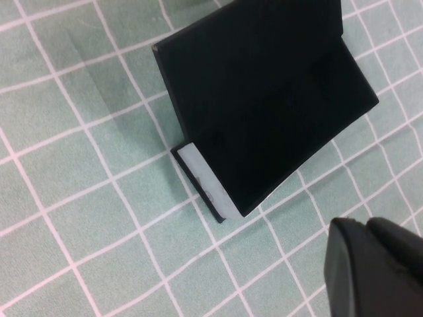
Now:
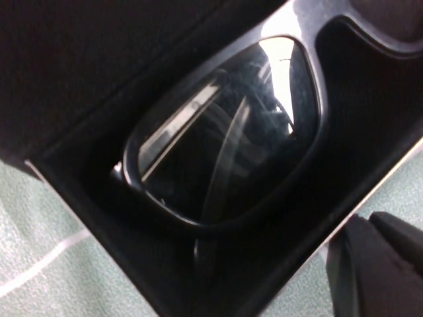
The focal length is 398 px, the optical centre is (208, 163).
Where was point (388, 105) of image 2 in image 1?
[299, 135]
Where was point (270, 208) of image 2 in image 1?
[259, 162]
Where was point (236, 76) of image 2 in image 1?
[259, 114]
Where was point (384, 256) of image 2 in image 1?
on the gripper
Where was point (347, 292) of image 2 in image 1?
on the gripper
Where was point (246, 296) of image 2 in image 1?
[252, 187]
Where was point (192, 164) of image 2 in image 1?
[239, 142]
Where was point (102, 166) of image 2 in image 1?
[214, 136]
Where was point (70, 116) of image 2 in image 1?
[209, 117]
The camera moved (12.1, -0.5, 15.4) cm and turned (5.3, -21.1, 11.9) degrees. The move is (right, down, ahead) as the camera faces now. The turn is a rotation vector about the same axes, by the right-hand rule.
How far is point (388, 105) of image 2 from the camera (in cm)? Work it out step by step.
In image 1: (299, 135)
Lens distortion: small
Corrected for the turn = (299, 135) rotated by (-5.3, 21.1, -11.9) degrees = (468, 132)
Parallax in x = 468 − 388 = 80 px
Pixels from centre = 468 − 208 = 260 px
Depth = (focal length × move right − pixels from centre × move ahead) / parallax = (398 × 12.1 − 260 × 15.4) / 80 = (4815.8 − 4004) / 80 = 811.8 / 80 = 10.1 cm
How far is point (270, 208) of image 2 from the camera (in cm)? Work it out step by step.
In image 1: (259, 162)
Lens distortion: small
Corrected for the turn = (259, 162) rotated by (-5.3, 21.1, -11.9) degrees = (425, 173)
Parallax in x = 425 − 270 = 155 px
Pixels from centre = 425 − 208 = 217 px
Depth = (focal length × move right − pixels from centre × move ahead) / parallax = (398 × 12.1 − 217 × 15.4) / 155 = (4815.8 − 3341.8) / 155 = 1474 / 155 = 9.5 cm
